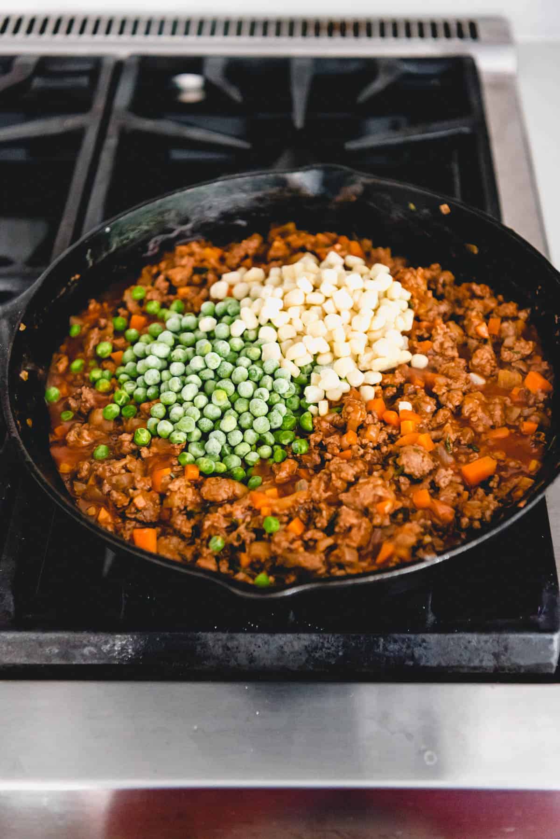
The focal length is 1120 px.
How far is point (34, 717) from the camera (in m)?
0.531
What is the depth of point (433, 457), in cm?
59.5
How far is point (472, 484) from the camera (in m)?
0.583
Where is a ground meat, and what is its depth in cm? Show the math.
Location: (328, 474)
Opposite edges: (51, 449), (547, 415)
Size in the image = √((547 − 51)² + (449 − 415)²) = 497 px
Real size ≈ 26.5 cm
Distance from the camera = focal length × real size ÷ size in the image = 1120 × 26.5 ÷ 497 = 59.7 cm
